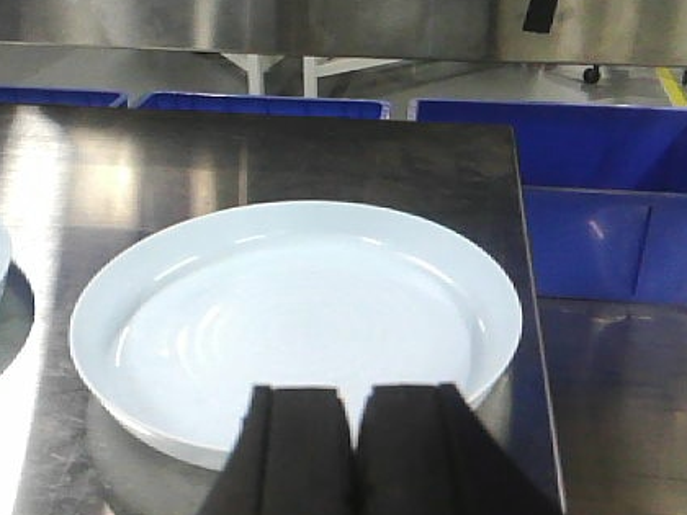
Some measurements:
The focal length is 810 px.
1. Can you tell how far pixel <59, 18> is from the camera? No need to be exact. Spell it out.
Fifty-seven centimetres
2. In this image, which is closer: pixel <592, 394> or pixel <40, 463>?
Pixel <40, 463>
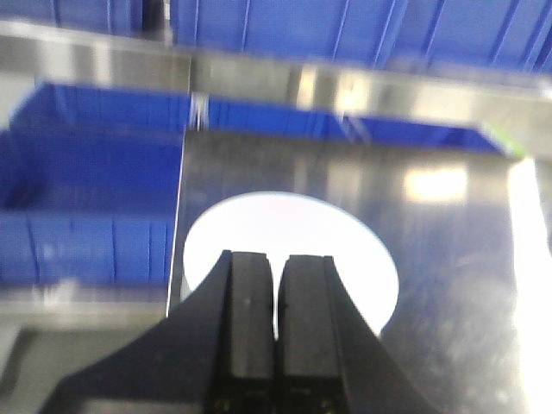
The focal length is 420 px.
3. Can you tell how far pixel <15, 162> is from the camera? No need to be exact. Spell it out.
One hundred four centimetres
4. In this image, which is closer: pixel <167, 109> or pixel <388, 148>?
Pixel <388, 148>
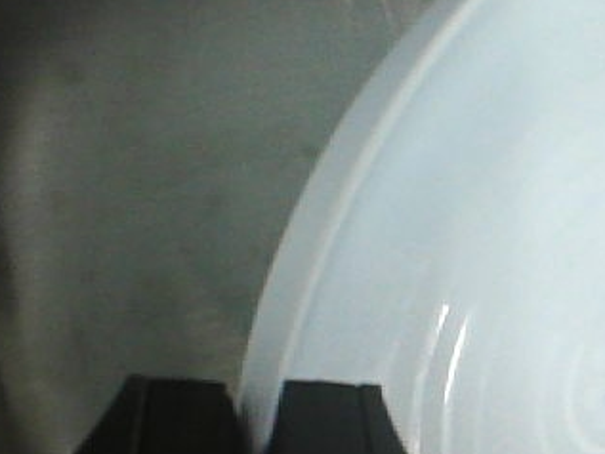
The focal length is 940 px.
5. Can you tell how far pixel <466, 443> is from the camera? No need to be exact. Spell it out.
Fifteen centimetres
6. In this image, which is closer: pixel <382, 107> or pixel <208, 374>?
Pixel <382, 107>
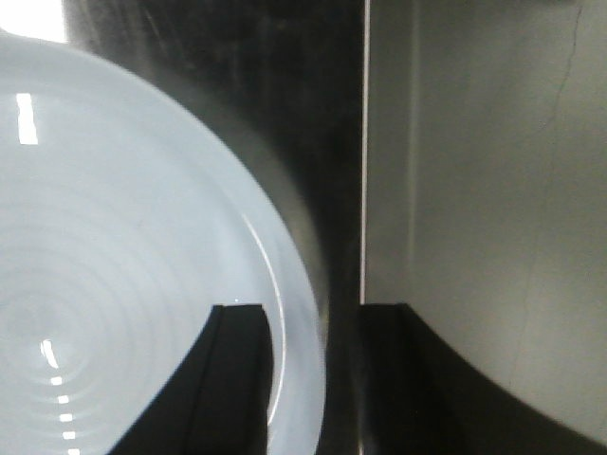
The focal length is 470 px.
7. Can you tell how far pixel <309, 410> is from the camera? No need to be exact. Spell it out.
Fourteen centimetres
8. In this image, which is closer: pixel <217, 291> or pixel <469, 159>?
Pixel <217, 291>
